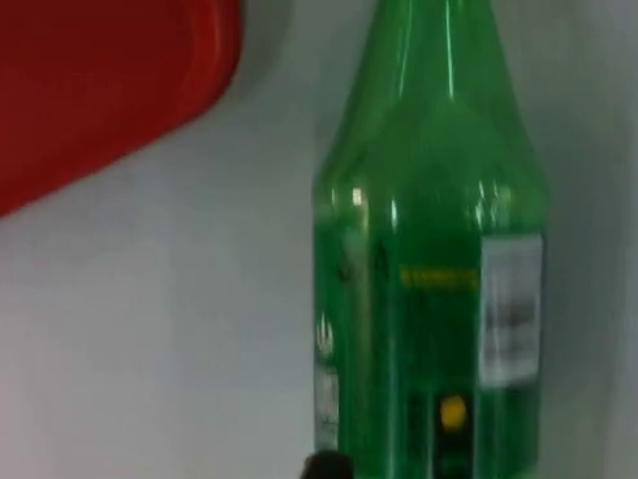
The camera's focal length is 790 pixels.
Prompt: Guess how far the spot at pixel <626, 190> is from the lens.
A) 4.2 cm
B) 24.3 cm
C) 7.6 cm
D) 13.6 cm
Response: B

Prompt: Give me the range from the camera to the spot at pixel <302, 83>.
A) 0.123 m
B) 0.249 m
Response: B

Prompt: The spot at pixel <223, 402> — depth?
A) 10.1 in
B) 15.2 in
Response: A

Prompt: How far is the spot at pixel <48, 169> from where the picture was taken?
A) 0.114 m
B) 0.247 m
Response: B

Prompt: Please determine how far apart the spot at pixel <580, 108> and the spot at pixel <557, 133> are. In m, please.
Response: 0.010 m

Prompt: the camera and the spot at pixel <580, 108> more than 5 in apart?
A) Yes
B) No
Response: A

